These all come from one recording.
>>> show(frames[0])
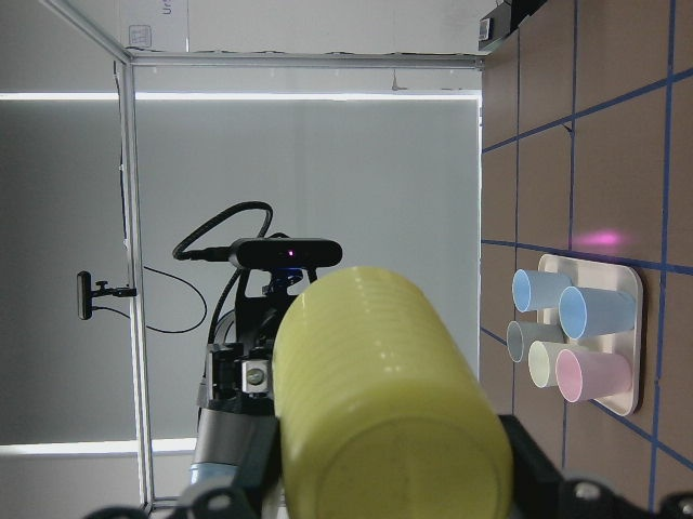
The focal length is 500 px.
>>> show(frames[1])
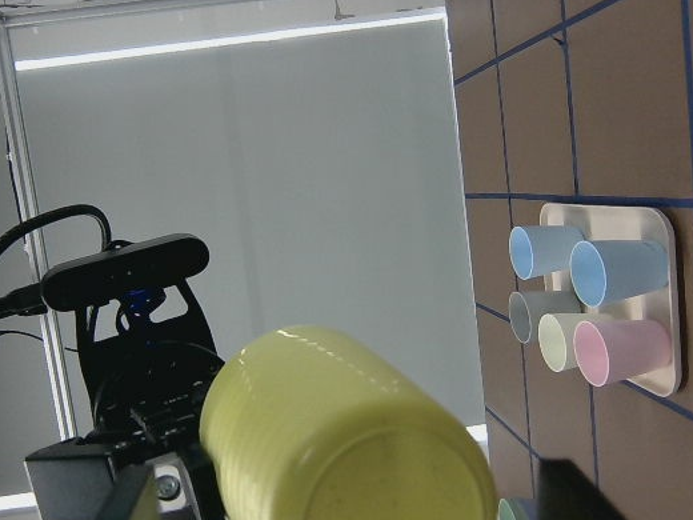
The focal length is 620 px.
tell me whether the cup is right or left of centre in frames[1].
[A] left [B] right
[B] right
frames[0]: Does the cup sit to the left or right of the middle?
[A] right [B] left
[A] right
